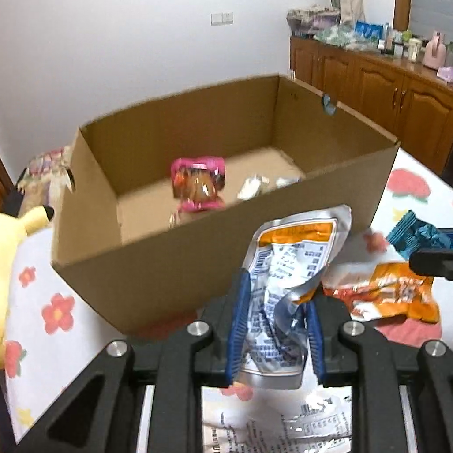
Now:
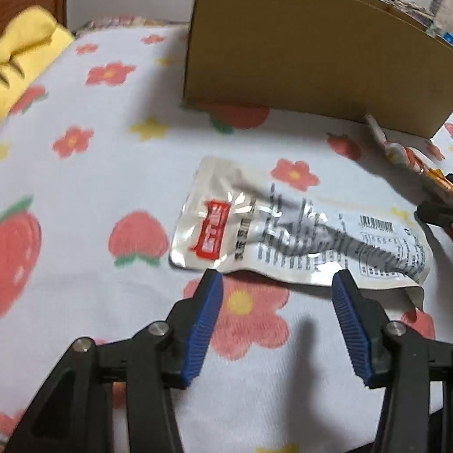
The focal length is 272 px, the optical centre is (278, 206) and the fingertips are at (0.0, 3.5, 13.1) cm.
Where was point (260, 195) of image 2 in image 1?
[216, 426]
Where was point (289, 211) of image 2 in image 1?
[240, 434]
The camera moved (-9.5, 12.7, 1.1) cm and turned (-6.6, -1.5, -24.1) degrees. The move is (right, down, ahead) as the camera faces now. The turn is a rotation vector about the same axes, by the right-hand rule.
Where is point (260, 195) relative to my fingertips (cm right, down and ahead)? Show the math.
Match in image 1: (216, 426)
Lens distortion: too large to triangulate
Depth by eye: about 16.4 cm
Right of the camera = (x - centre x) * depth / focal length = (260 - 278) * 16.4 / 272 = -1.1 cm
Down from the camera = (y - centre y) * depth / focal length = (195 - 206) * 16.4 / 272 = -0.7 cm
From the fingertips = (right, down, depth) - fingertips = (-1.1, -0.7, 16.4) - (0.0, 3.5, 13.1) = (-1.1, -4.2, 3.3) cm
Between the fingers? no
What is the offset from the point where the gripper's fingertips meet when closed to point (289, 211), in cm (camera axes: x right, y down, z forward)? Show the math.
Match in image 1: (240, 434)
Lens distortion: too large to triangulate
Depth by eye: about 15.9 cm
Right of the camera = (x - centre x) * depth / focal length = (289 - 278) * 15.9 / 272 = 0.6 cm
Down from the camera = (y - centre y) * depth / focal length = (211 - 206) * 15.9 / 272 = 0.3 cm
From the fingertips = (right, down, depth) - fingertips = (0.6, 0.3, 15.9) - (0.0, 3.5, 13.1) = (0.6, -3.2, 2.8) cm
Between the fingers? no
